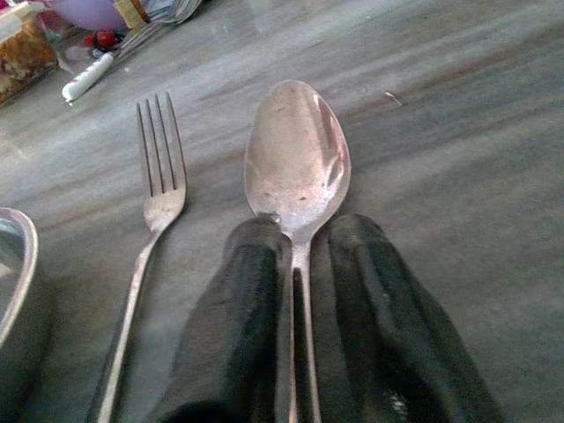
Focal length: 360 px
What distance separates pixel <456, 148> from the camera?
0.111 meters.
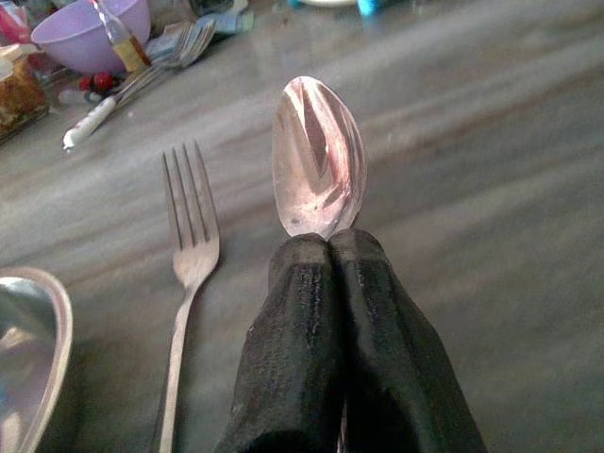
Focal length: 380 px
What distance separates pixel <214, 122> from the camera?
0.240 meters.
